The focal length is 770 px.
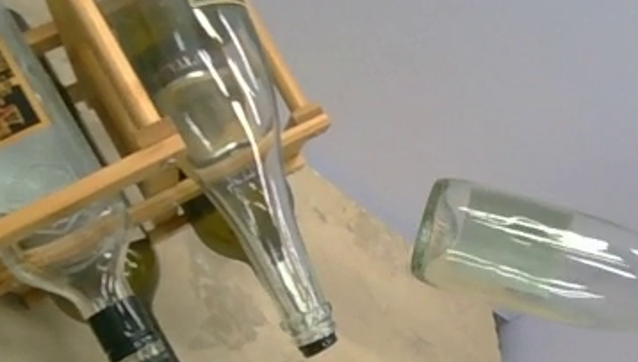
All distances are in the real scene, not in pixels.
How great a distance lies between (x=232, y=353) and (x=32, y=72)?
14.02 inches

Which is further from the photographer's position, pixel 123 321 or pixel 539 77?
pixel 539 77

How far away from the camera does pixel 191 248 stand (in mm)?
731

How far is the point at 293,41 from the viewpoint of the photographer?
0.874 meters

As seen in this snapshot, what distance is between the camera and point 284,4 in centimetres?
84.3

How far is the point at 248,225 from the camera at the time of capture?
1.478 ft

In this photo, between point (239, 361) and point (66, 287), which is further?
point (239, 361)

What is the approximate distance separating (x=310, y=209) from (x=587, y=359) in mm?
494

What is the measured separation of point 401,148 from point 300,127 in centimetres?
48.9

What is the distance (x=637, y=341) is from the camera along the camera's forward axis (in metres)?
1.059

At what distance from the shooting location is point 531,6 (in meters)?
0.846

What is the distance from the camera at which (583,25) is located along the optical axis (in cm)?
86.3

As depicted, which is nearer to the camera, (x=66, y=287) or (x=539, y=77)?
(x=66, y=287)

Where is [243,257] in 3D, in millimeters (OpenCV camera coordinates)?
(-52, 55, 541)

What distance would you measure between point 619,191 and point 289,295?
72.8cm

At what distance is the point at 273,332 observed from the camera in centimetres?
75.6

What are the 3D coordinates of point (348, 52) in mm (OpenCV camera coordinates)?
(35, -140, 885)
